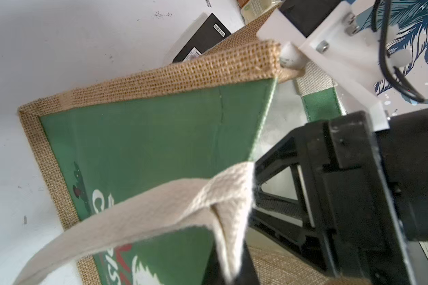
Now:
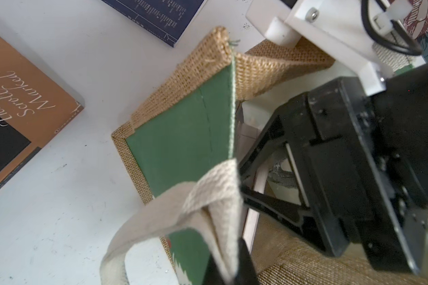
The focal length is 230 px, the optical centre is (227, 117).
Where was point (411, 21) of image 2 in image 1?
hidden
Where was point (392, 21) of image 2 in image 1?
moved
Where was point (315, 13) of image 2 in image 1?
moved
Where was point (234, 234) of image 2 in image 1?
moved
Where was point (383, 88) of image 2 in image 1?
moved
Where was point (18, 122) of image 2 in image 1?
out of view
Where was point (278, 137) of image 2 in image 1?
moved
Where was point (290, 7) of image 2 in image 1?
moved
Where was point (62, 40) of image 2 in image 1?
out of view
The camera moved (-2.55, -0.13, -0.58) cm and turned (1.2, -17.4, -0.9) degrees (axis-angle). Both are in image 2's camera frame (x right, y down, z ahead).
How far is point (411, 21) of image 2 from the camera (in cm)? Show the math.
In image 1: hidden, so can't triangulate
Depth by eye: about 61.3 cm
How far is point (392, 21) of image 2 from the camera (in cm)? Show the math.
In image 1: it moved, so can't triangulate
Depth by eye: about 11.6 cm
